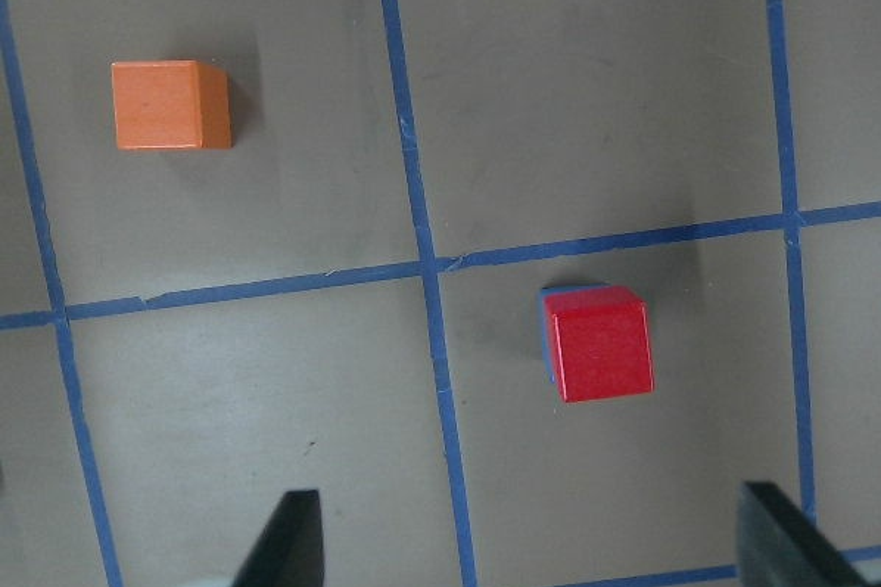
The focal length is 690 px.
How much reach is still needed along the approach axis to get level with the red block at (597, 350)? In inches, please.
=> 7.8 inches
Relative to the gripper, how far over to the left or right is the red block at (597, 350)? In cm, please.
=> right: 5.2 centimeters
